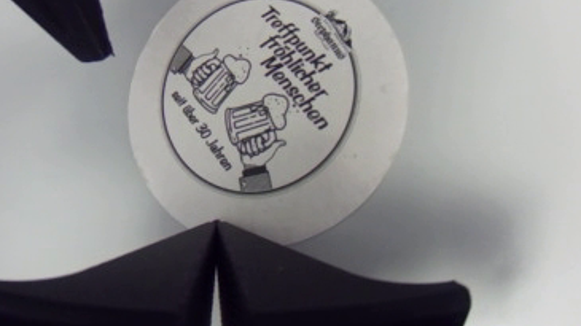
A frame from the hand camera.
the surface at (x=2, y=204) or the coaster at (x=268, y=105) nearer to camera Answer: coaster at (x=268, y=105)
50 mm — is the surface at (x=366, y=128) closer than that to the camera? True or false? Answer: False
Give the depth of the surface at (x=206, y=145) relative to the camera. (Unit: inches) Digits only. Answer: 4.7
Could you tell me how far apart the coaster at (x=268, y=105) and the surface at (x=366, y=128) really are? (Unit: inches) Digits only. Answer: 1.3
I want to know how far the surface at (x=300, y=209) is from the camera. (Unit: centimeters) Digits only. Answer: 11.0
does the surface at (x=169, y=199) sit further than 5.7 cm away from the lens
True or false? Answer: True
